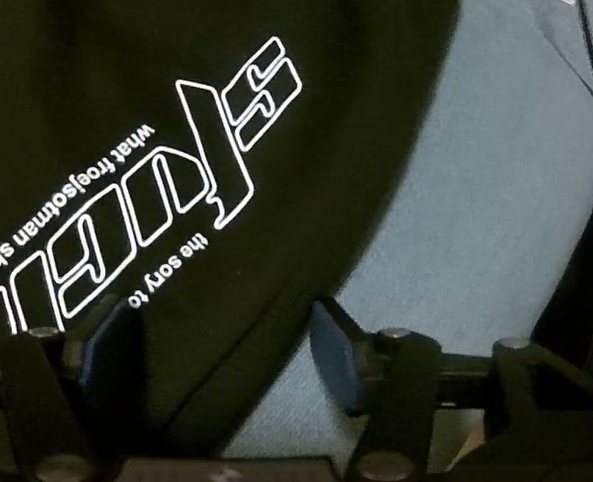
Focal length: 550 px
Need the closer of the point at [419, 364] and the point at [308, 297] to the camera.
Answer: The point at [419, 364].
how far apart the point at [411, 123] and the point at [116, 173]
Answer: ~11.1 centimeters.
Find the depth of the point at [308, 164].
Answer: ~18.9 centimeters.
